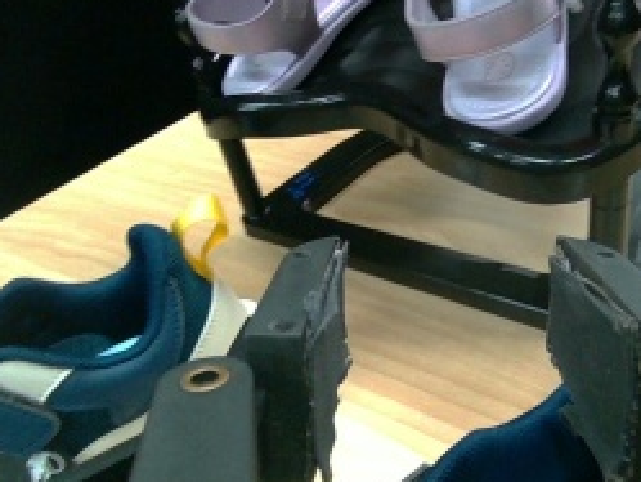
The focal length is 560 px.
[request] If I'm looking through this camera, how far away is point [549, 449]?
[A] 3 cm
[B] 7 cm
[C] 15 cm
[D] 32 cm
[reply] C
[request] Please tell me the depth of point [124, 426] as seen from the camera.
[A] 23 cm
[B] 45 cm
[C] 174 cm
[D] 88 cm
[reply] A
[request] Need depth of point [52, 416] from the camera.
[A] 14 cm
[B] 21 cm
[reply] B
